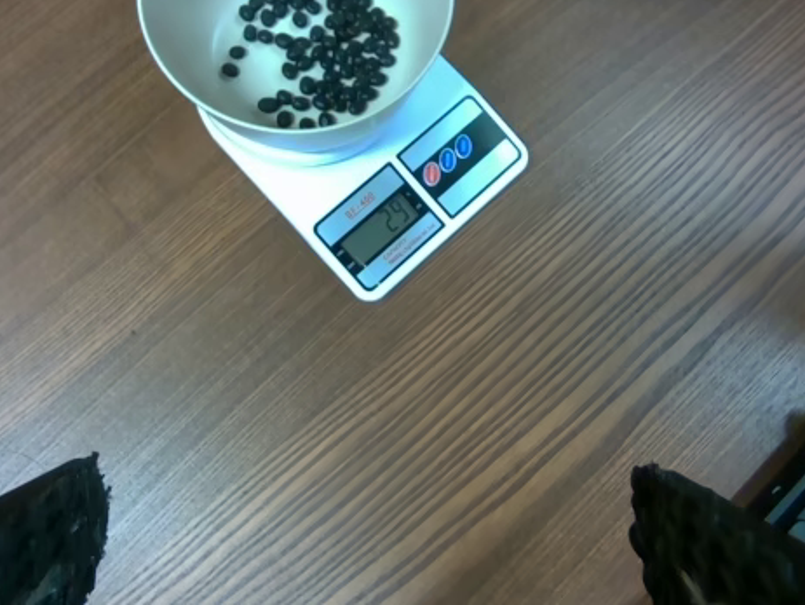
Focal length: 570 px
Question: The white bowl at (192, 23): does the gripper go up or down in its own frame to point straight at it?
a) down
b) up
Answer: b) up

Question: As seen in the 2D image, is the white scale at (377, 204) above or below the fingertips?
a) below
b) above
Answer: b) above

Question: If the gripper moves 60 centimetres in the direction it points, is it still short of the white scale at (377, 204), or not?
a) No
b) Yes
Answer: a) No

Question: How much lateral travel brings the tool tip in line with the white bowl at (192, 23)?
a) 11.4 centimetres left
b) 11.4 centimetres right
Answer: a) 11.4 centimetres left

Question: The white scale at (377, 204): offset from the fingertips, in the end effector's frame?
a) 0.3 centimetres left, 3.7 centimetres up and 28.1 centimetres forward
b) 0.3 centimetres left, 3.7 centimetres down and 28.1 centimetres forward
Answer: b) 0.3 centimetres left, 3.7 centimetres down and 28.1 centimetres forward

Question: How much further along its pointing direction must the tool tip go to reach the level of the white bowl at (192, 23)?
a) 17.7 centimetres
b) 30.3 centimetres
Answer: b) 30.3 centimetres

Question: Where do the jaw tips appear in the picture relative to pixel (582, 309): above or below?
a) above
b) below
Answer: b) below

